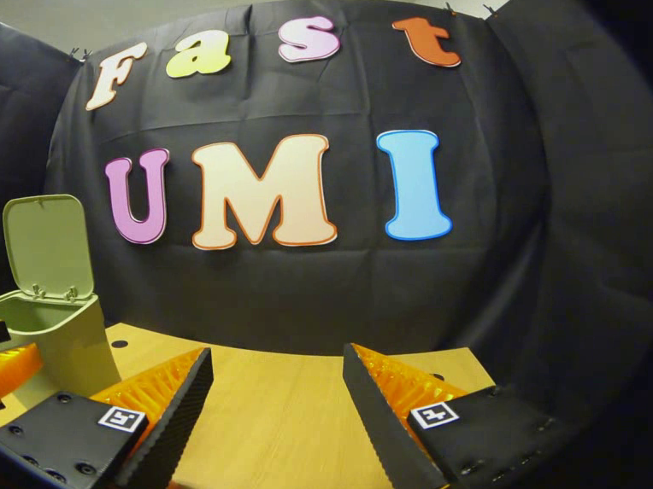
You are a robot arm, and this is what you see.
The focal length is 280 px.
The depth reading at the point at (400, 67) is 581mm.
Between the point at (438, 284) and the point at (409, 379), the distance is 567mm.
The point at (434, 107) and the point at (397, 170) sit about 233mm from each other.
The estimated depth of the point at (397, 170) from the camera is 603mm.
